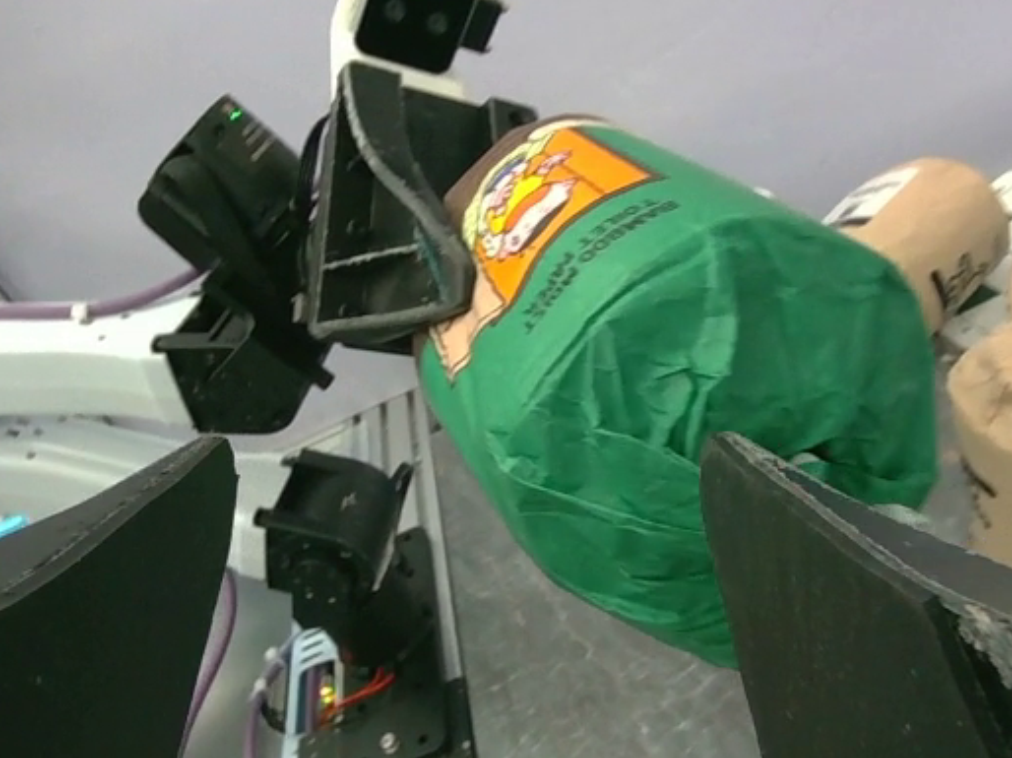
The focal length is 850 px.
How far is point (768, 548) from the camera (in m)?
0.116
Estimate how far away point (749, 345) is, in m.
0.166
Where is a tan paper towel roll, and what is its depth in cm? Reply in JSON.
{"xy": [928, 213], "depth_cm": 56.5}
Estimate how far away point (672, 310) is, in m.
0.164
